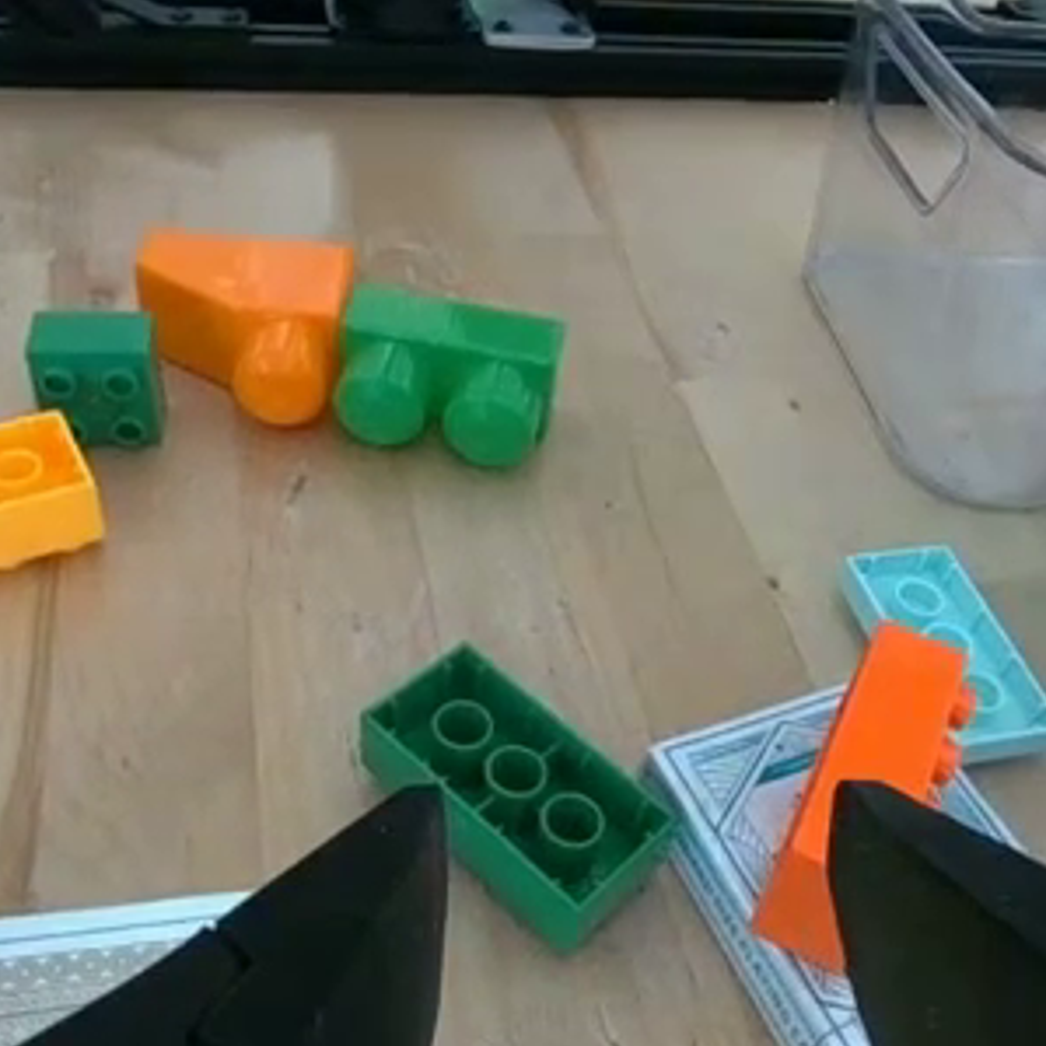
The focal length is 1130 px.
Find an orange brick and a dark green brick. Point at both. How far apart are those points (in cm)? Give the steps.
Orange brick: pixel (246, 295), depth ≈ 32.5 cm
Dark green brick: pixel (89, 348), depth ≈ 29.9 cm
Difference in the image plane ≈ 4.1 cm
Depth difference = 32.5 - 29.9 = 2.6 cm
Total distance = sqrt(difference in the image plane^2 + depth difference^2) = sqrt(4.1^2 + 2.6^2) = 4.9 cm
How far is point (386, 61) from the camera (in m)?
0.482
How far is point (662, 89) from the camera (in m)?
0.516
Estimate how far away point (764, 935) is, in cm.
22.0
